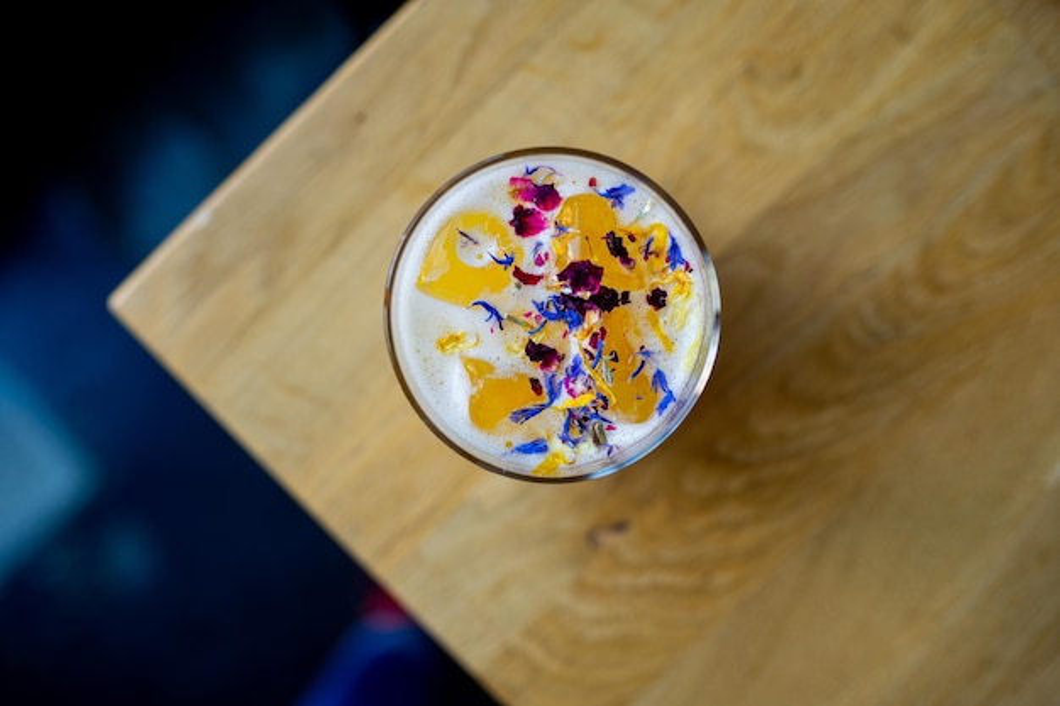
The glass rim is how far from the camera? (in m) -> 0.340 m.
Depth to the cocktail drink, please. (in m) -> The depth is 0.331 m.
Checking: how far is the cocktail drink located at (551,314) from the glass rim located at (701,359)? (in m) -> My estimate is 0.041 m.
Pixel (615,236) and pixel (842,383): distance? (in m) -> ~0.080 m
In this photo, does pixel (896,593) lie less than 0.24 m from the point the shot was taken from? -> No.
